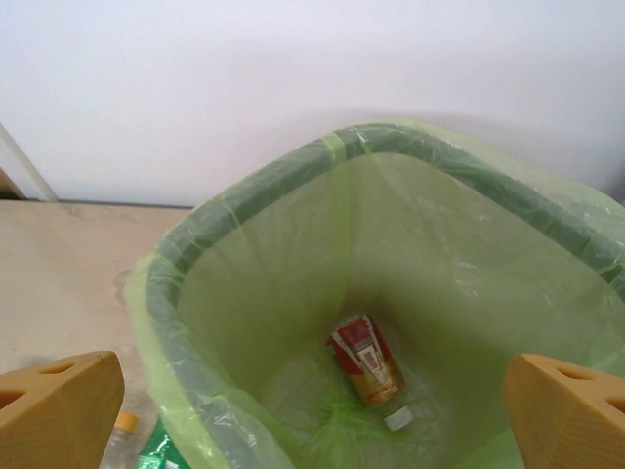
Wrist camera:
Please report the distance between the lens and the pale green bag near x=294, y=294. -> Somewhere near 38.8 centimetres.
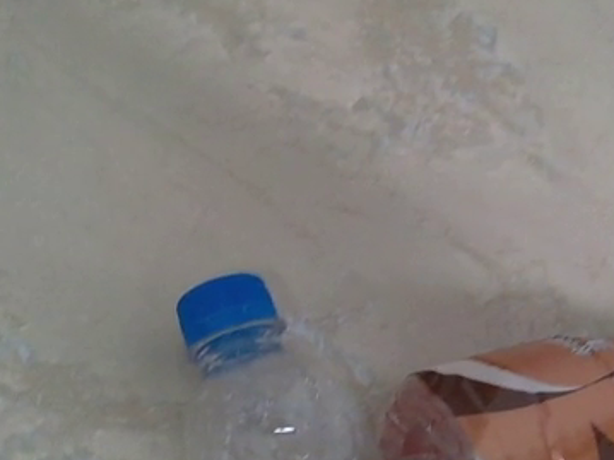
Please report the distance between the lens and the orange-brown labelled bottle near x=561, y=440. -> Somewhere near 17.8 centimetres.
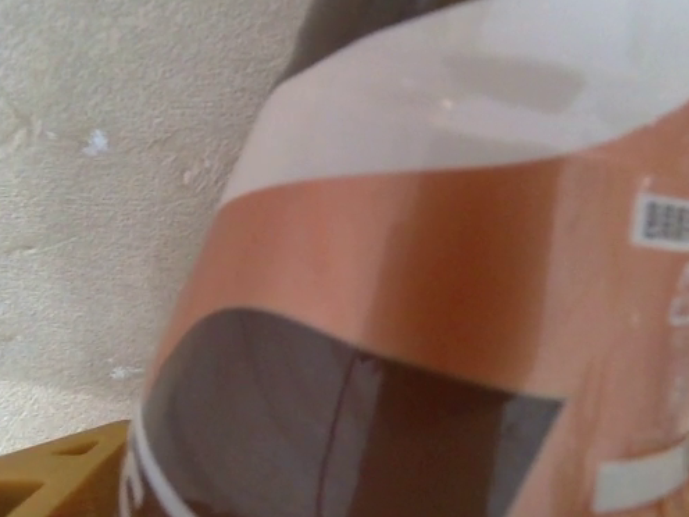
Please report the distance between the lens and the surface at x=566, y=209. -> Somewhere near 5.6 centimetres.
